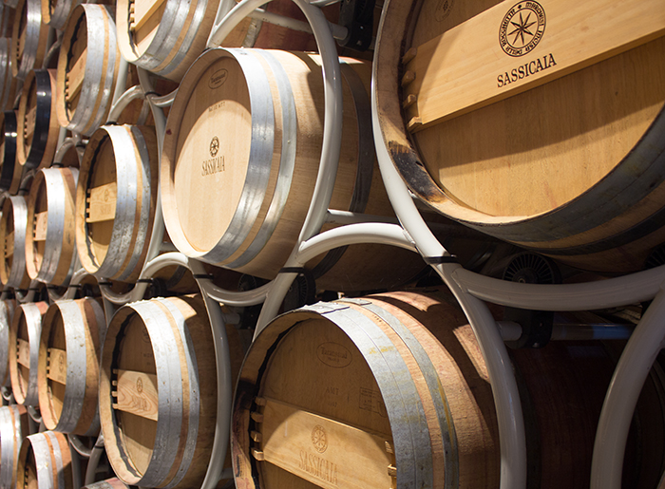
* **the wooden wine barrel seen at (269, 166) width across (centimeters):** 69.6
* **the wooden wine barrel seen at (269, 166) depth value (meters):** 1.998
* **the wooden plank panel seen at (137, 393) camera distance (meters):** 2.595
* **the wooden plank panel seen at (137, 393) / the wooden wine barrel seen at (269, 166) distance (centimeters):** 104.5
